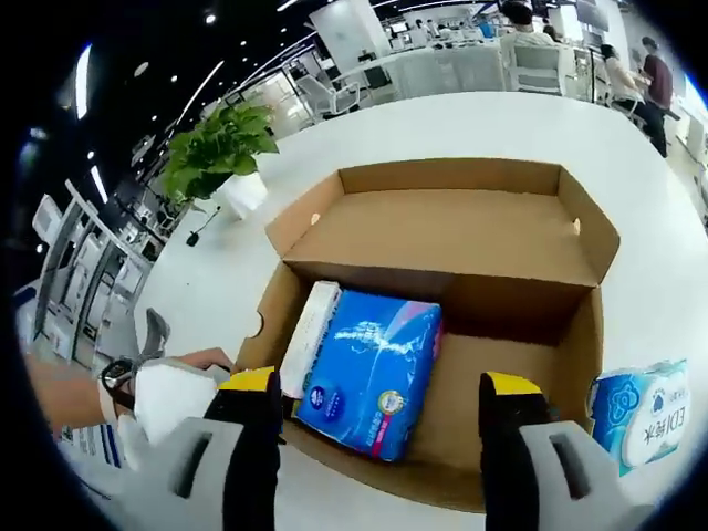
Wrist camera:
> So how far is point x=465, y=373 from point x=434, y=164 (cm)?
23.2
> How far is point x=337, y=457 from me, looking through this camera (cm)?
13.1
> Distance from camera: which is greater, point x=434, y=164 or point x=175, y=292?
point x=175, y=292
